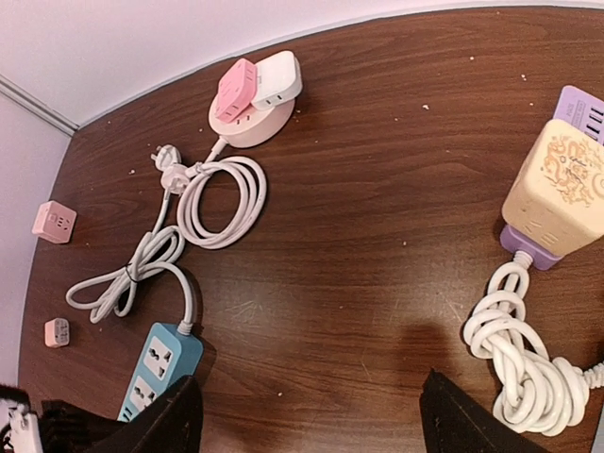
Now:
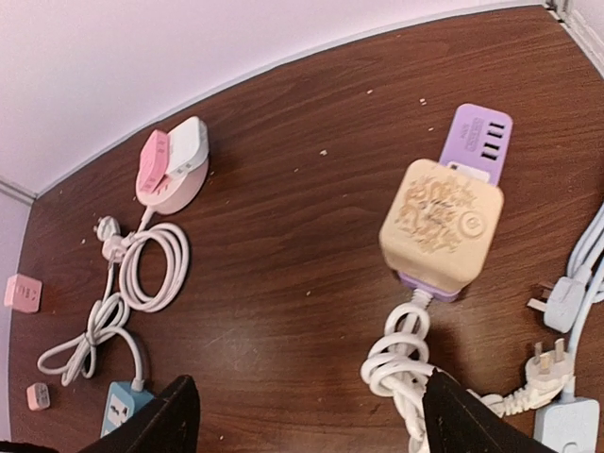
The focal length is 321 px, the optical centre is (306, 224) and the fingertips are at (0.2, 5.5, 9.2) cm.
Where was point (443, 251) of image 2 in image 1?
[580, 204]
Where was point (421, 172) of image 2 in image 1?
[559, 130]
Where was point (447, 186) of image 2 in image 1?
[582, 147]
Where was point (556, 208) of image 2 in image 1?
out of view
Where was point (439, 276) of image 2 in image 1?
[566, 230]
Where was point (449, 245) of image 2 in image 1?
[585, 200]
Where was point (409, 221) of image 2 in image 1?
[552, 172]
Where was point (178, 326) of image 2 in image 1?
[244, 266]
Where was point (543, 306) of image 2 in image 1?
out of view
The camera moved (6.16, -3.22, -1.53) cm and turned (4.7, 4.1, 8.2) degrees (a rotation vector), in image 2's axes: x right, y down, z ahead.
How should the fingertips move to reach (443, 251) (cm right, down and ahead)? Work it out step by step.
Same point in image 1: (580, 204)
Lens distortion: too large to triangulate
Depth ≈ 14.9 cm
Right of the camera ≈ 6.8 cm
Down from the camera ≈ 1.3 cm
From the fingertips = (right, down, depth) - fingertips = (6.8, 1.3, 14.9) - (0.2, 5.5, 9.2) = (6.6, -4.2, 5.7) cm
If I closed now, would that point be between the fingertips? no
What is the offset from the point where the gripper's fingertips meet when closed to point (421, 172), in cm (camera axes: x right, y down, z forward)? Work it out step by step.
Same point in image 1: (559, 130)
Lens distortion: too large to triangulate
Depth ≈ 16.4 cm
Right of the camera ≈ 6.2 cm
Down from the camera ≈ -2.8 cm
From the fingertips = (right, down, depth) - fingertips = (6.2, -2.8, 16.4) - (0.2, 5.5, 9.2) = (6.0, -8.3, 7.2) cm
If I closed now, would that point be between the fingertips? no
